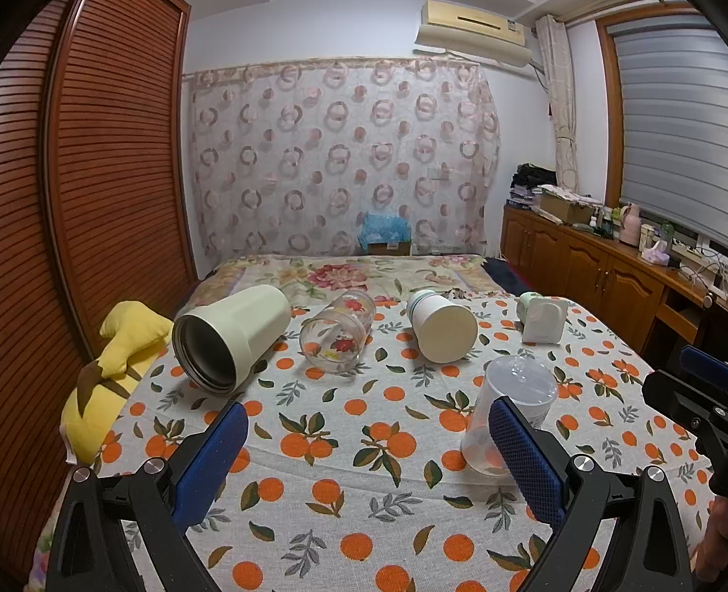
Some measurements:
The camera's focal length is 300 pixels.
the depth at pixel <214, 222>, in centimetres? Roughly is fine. 206 centimetres.
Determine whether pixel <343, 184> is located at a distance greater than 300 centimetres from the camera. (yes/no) No.
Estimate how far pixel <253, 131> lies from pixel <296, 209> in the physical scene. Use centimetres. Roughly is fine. 70 centimetres.
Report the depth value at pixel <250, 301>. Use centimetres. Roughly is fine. 32 centimetres.
